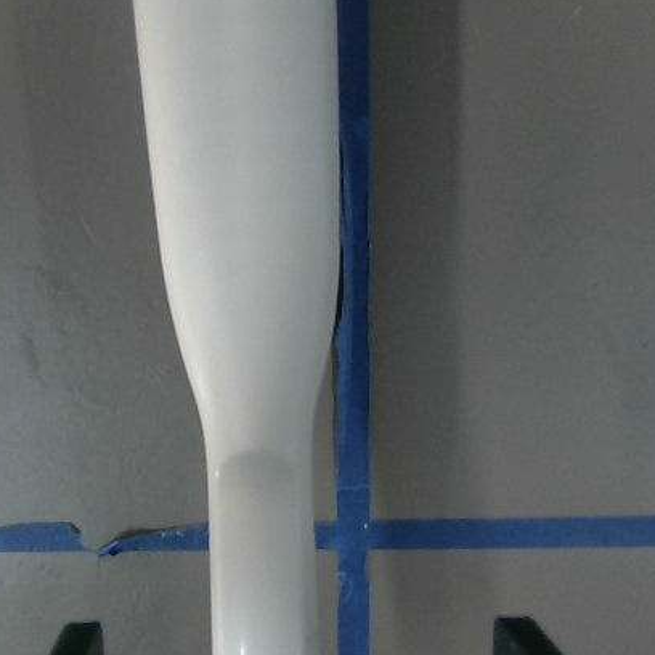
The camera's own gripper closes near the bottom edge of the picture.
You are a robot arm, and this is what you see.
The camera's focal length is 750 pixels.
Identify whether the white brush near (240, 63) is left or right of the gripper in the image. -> Looks like left.
